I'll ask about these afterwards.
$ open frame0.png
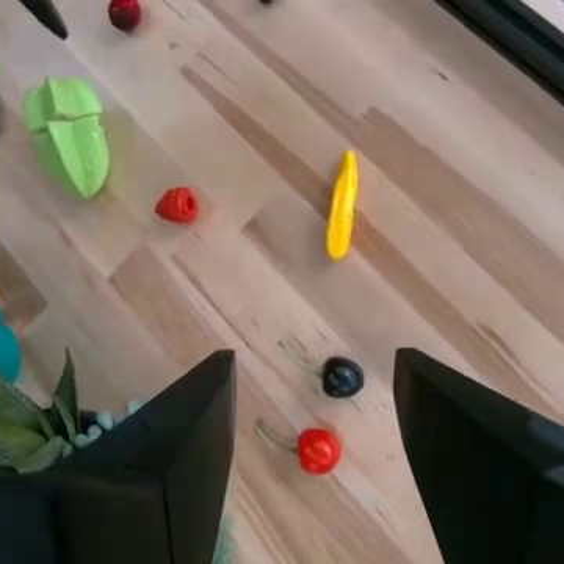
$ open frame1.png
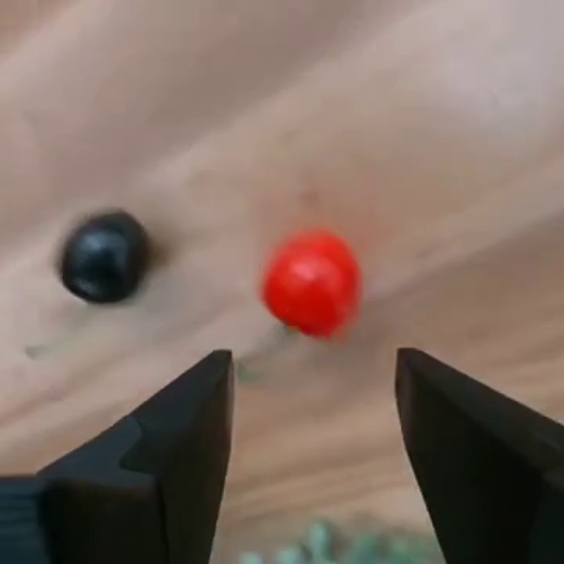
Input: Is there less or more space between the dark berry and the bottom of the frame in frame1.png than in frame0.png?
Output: More
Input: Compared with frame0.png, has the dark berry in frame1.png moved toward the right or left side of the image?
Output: Left
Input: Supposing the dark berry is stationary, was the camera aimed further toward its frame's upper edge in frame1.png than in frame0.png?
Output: No
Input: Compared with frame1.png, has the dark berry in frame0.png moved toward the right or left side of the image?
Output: Right
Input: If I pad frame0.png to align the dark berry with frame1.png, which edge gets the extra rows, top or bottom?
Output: Bottom
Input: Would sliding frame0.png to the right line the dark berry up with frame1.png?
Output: No
